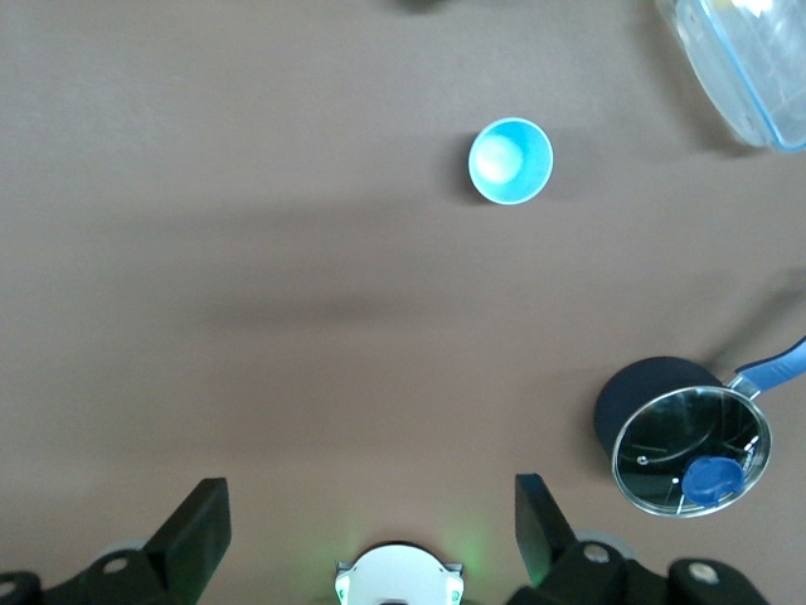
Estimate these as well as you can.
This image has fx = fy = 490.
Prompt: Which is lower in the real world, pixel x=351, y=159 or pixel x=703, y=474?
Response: pixel x=351, y=159

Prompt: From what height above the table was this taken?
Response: 55.2 cm

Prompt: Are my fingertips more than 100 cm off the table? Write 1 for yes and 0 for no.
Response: 0

